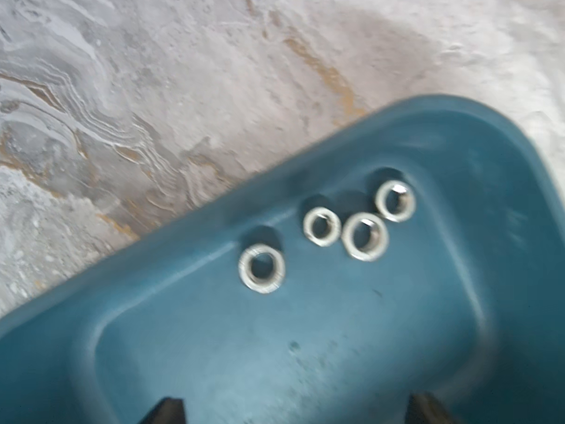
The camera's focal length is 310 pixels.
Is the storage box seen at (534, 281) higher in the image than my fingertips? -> yes
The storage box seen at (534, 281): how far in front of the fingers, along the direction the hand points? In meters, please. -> approx. 0.057 m
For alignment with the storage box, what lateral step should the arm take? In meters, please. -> 0.111 m to the right
